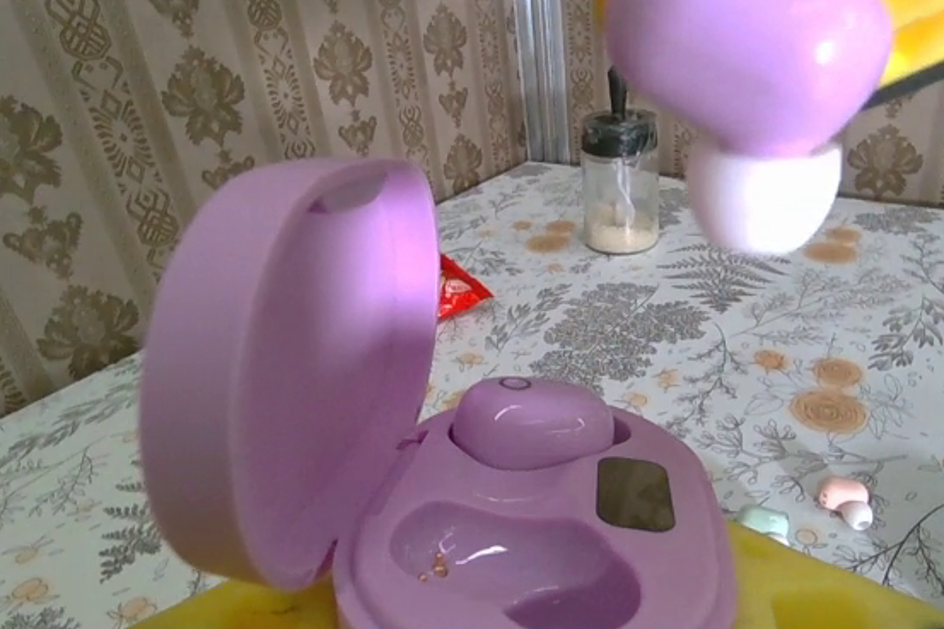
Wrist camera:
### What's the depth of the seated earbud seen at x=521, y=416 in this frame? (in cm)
about 8.2cm

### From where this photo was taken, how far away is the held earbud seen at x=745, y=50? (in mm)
about 48mm

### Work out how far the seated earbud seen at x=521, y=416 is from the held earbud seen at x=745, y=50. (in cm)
about 4.9cm

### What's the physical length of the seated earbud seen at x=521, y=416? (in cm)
about 2.1cm

